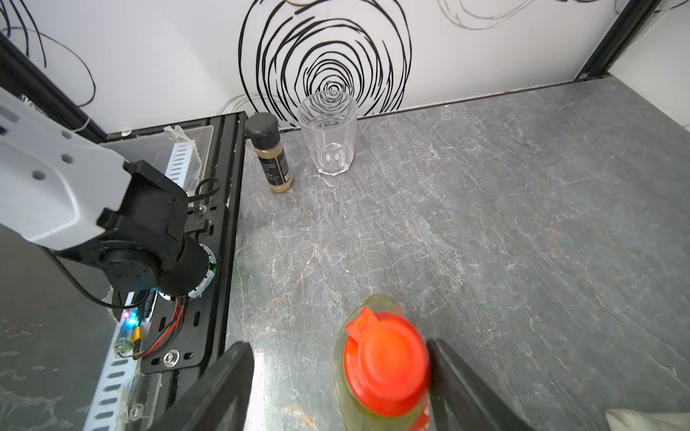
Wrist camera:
Operator: How much extra distance from the camera does the spot at (x=194, y=149) have compared with the spot at (x=535, y=299)?
Robot: 6.4 inches
Operator: What is the distance between the camera and the spot at (x=495, y=202)?
Robot: 13.2 inches
Operator: Please determine how far apart the spot at (x=194, y=149) and the spot at (x=495, y=202) are.
Robot: 19.4 inches
Operator: What depth does the camera see the spot at (x=54, y=174) at?
Robot: 6.0 inches
Operator: Does the camera see the spot at (x=369, y=72) from a shorter distance than the spot at (x=397, y=294)? True or false?
Robot: False
